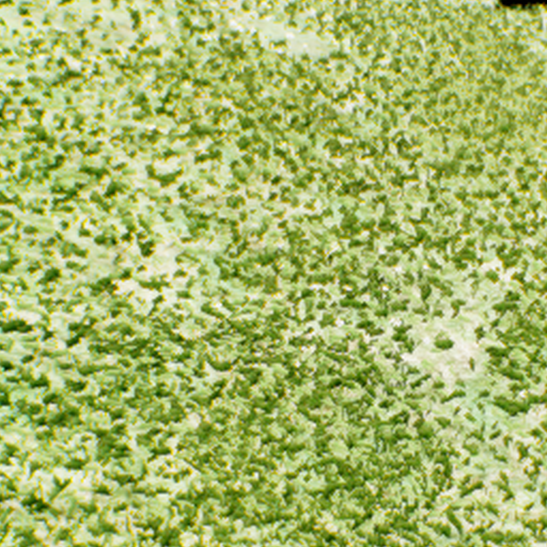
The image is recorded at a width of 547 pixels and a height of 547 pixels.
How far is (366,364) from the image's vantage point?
5074 millimetres

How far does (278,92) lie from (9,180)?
3056mm

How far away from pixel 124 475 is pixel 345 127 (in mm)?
4680

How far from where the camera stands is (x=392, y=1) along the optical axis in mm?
10880

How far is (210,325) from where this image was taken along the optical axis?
545cm

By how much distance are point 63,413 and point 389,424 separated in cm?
215

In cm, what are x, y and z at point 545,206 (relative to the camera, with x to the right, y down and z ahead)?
(282, -70, 677)

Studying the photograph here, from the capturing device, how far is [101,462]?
4.46 meters

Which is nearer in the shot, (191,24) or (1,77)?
(1,77)

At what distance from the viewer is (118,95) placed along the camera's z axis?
26.3 feet

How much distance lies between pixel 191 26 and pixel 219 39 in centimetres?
39

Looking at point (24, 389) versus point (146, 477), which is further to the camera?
point (24, 389)

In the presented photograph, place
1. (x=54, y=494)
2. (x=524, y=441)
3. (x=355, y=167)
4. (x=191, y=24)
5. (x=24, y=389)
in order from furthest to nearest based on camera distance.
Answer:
(x=191, y=24)
(x=355, y=167)
(x=24, y=389)
(x=524, y=441)
(x=54, y=494)

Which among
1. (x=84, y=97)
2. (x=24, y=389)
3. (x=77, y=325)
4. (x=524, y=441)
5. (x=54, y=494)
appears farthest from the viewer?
(x=84, y=97)

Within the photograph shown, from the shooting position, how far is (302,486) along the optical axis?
436 cm

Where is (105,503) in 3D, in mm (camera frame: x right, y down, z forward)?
(-970, 1395, 4241)

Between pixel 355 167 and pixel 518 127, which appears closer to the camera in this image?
pixel 355 167

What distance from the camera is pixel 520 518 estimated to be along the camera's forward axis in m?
4.10

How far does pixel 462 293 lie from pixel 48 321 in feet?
10.6

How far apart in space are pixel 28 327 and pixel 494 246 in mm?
3925

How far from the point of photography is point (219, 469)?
4.45 meters

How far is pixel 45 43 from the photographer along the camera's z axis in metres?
8.60

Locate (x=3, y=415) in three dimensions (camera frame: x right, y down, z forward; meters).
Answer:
(-1.66, 0.93, 4.69)
